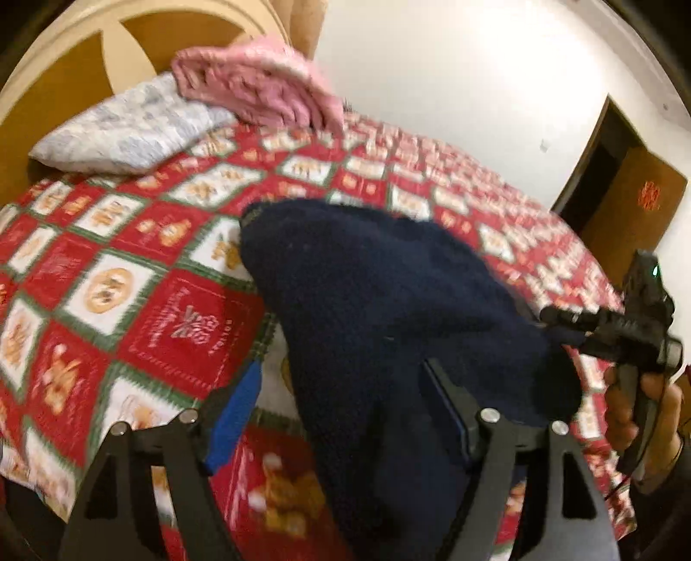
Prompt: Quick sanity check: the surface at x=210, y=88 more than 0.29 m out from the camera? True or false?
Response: true

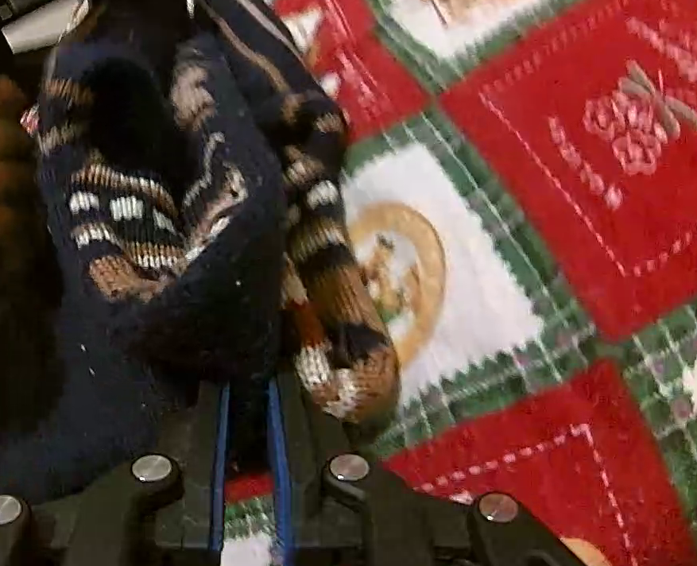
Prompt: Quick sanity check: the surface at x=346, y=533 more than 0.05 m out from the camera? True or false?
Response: true

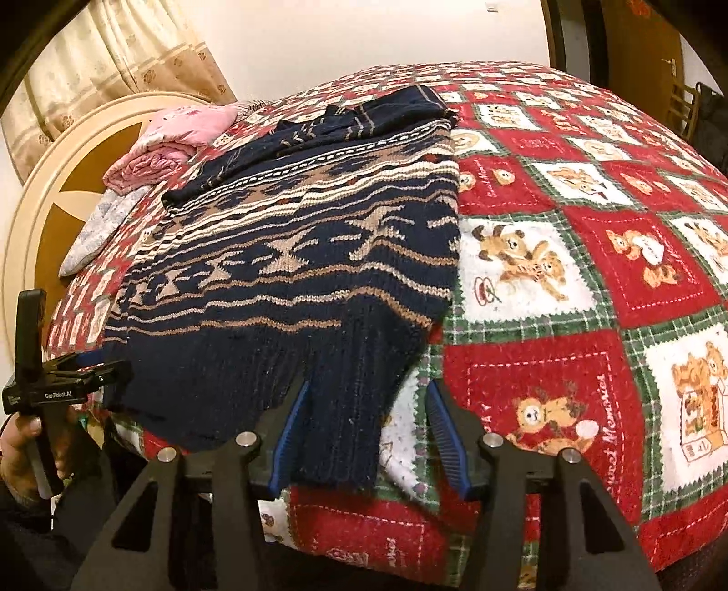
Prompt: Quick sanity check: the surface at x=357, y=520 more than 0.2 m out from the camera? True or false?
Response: false

